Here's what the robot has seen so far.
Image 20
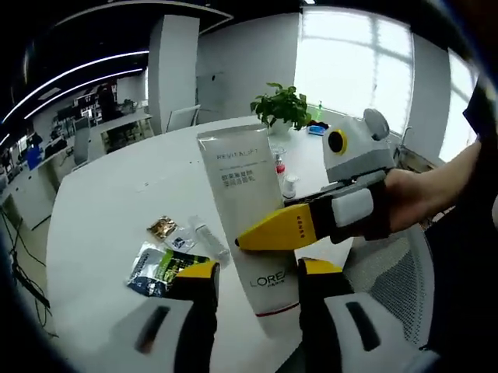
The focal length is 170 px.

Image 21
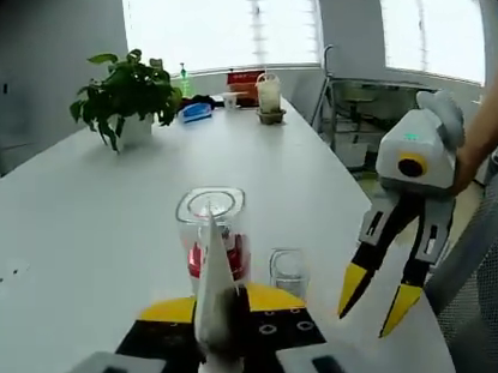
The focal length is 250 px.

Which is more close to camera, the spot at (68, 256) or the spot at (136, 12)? In this photo, of the spot at (68, 256) and the spot at (136, 12), the one closer to the camera is the spot at (68, 256).
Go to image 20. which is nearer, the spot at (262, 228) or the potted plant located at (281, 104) Between the spot at (262, 228) and the potted plant located at (281, 104), the one that comes first in depth is the spot at (262, 228).
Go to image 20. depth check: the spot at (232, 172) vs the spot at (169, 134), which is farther Of the spot at (232, 172) and the spot at (169, 134), the one with the larger depth is the spot at (169, 134).
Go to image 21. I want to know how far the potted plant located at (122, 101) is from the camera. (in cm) The potted plant located at (122, 101) is at a depth of 65.7 centimeters.
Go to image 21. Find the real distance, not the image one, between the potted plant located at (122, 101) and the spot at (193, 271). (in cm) The 3D distance between the potted plant located at (122, 101) and the spot at (193, 271) comes to 68.0 centimeters.
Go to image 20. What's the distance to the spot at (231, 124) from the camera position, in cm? The distance from the camera to the spot at (231, 124) is 121.6 centimeters.
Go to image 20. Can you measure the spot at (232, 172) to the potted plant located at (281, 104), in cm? The spot at (232, 172) and the potted plant located at (281, 104) sit about 91.7 centimeters from each other.
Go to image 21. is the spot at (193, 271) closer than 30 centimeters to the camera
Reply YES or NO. YES.
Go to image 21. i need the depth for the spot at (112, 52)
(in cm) Along the camera's viewing axis, the spot at (112, 52) is 189.9 centimeters out.
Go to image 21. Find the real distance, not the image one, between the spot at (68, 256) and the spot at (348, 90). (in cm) distance from the spot at (68, 256) to the spot at (348, 90) is roughly 218.8 centimeters
